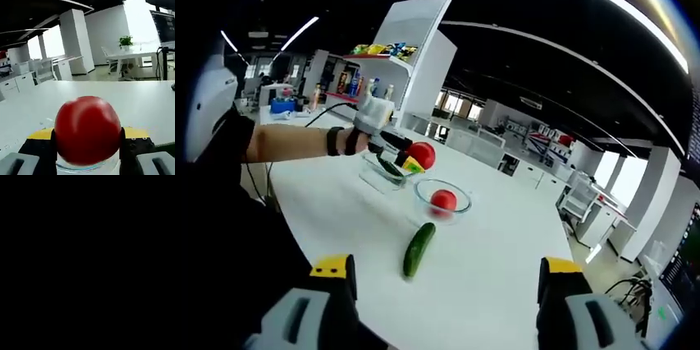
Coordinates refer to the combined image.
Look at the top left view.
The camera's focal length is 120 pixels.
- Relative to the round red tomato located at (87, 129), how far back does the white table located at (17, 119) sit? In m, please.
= 0.38
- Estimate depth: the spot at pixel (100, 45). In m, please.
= 4.59
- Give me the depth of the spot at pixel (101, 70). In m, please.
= 4.17
